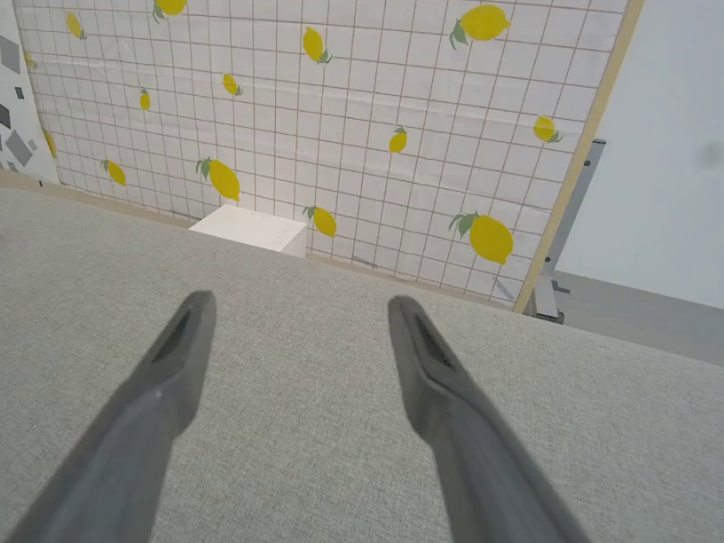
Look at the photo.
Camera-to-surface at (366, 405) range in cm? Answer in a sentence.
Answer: The surface at (366, 405) has a depth from the camera of 28.4 cm.
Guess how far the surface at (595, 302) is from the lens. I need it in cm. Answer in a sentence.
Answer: From the viewpoint of this photo, the surface at (595, 302) is 110.0 cm away.
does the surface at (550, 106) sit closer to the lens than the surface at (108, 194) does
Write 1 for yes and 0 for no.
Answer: 1
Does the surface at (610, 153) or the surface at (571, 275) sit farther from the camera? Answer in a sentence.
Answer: Between the surface at (610, 153) and the surface at (571, 275), the object deeper in the scene is the surface at (571, 275).
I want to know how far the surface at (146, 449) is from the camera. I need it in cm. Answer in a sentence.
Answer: The surface at (146, 449) is at a depth of 7.0 cm.
